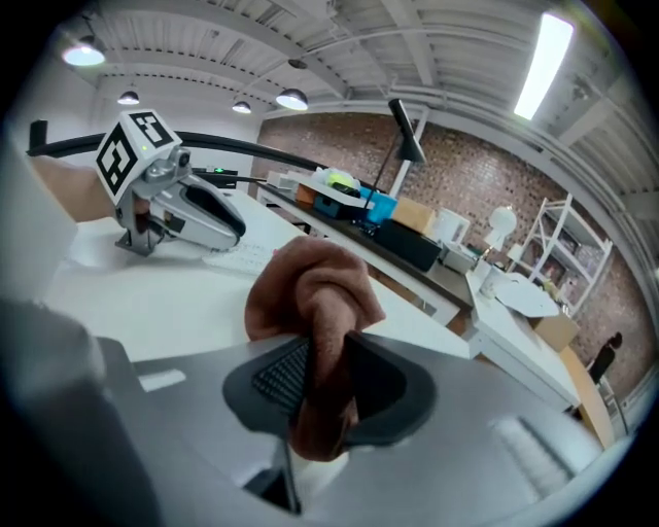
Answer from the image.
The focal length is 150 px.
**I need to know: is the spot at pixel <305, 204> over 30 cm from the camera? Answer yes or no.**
yes

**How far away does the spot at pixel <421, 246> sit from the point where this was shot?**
41.6 cm

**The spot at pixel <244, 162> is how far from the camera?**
489.7 cm

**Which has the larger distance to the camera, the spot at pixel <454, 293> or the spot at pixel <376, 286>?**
the spot at pixel <454, 293>

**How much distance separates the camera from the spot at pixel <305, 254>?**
11.5 cm

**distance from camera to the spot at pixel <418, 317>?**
21.6 cm

